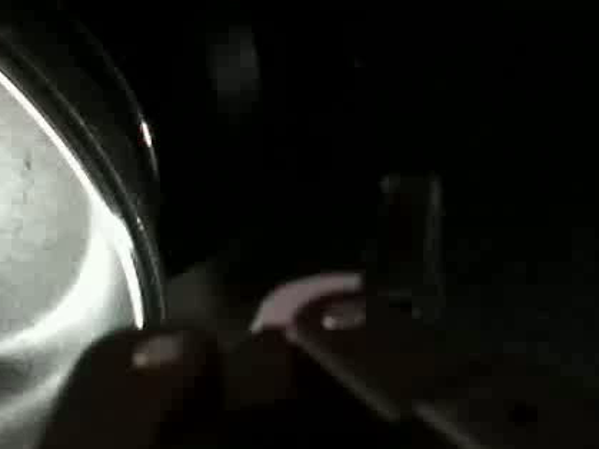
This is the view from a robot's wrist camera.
Subtracting the depth of the stove near (526, 29) from that of the spot at pixel (27, 436) gives 9.9 cm.
Weighing the spot at pixel (208, 70) against the spot at pixel (583, 439) for camera distance, the nearer is the spot at pixel (583, 439).
The spot at pixel (466, 368) is at a depth of 10.1 cm.
